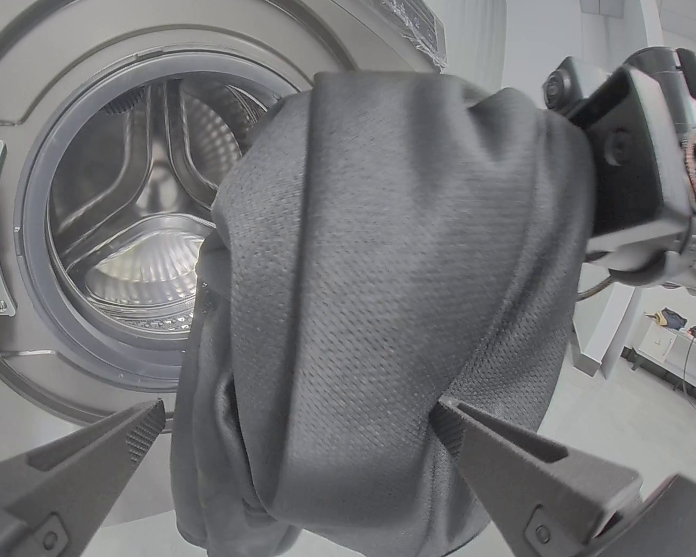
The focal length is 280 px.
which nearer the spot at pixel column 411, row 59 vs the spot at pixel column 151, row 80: the spot at pixel column 151, row 80
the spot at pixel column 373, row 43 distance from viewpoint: 25.6 cm
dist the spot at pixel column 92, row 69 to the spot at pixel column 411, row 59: 36.0 cm
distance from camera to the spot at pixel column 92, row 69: 10.4 cm
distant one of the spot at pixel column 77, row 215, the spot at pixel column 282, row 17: the spot at pixel column 77, row 215
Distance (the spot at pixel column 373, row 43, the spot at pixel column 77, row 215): 50.0 cm
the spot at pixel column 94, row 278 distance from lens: 36.2 cm
